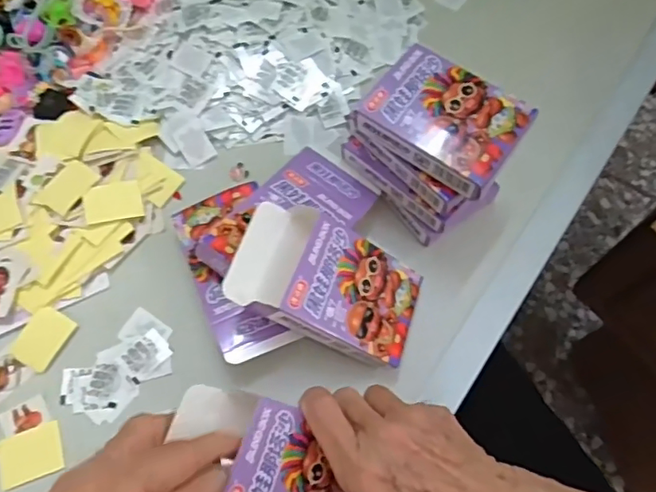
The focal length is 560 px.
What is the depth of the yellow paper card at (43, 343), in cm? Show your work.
Edges: (60, 312), (23, 364)
Physical span ≈ 4.4 cm
Span in pixels = √((60 - 23)² + (364 - 312)²) = 64 px
Distance = focal length · physical span / span in pixels = 560 · 4.4 / 64 = 38.5 cm
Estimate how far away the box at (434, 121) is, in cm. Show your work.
Edges: (380, 78), (507, 157)
Physical span ≈ 9.3 cm
Span in pixels = √((507 - 380)² + (157 - 78)²) = 150 px
Distance = focal length · physical span / span in pixels = 560 · 9.3 / 150 = 34.7 cm
